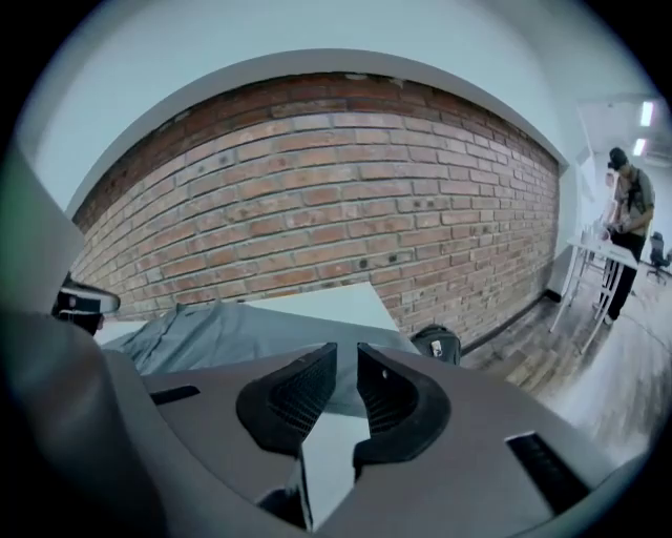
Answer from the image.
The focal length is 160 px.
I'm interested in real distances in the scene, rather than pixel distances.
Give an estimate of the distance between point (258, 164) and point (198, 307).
50.0 centimetres.
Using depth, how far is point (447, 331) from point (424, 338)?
12.6 centimetres.
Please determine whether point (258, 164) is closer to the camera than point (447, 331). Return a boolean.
True
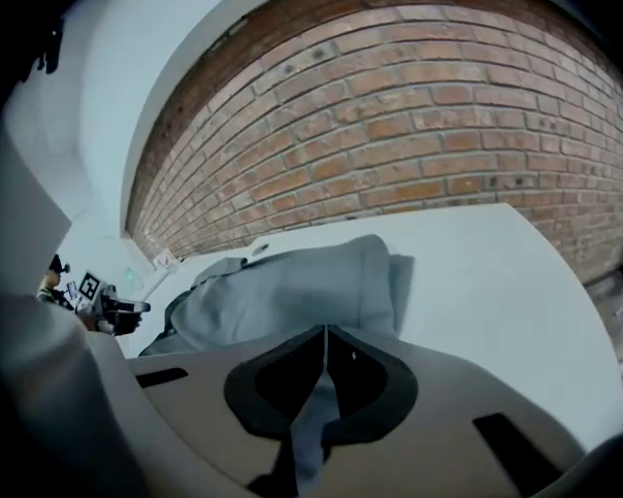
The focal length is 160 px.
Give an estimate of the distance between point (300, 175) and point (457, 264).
44.3 centimetres.
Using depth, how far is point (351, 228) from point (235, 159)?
45.5 centimetres.
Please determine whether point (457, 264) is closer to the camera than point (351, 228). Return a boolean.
True
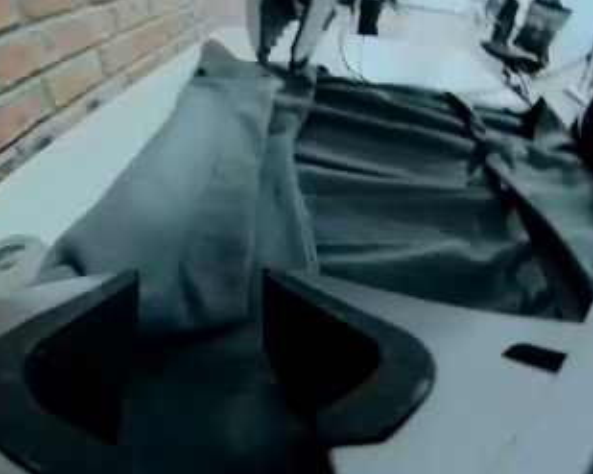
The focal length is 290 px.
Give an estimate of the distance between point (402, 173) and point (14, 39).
40.2 centimetres.
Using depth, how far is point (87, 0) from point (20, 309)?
41.3 centimetres.
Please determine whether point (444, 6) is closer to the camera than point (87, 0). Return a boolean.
False
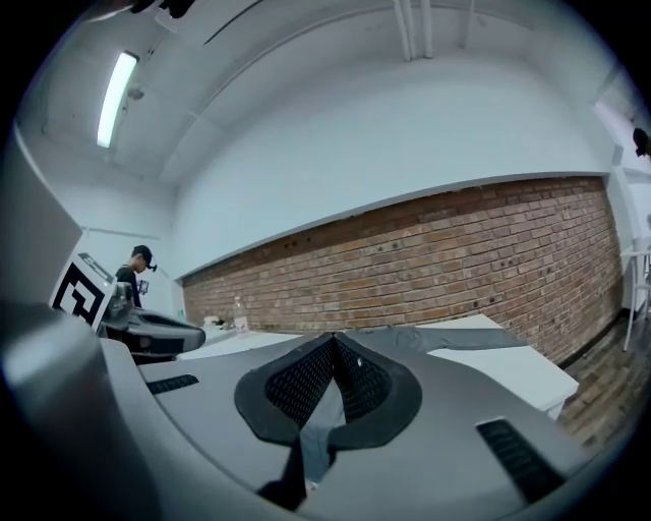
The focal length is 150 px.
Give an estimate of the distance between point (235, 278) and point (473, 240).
183.7 centimetres.
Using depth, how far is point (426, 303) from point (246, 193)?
150.5 centimetres.
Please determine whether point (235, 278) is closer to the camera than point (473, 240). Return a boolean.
False
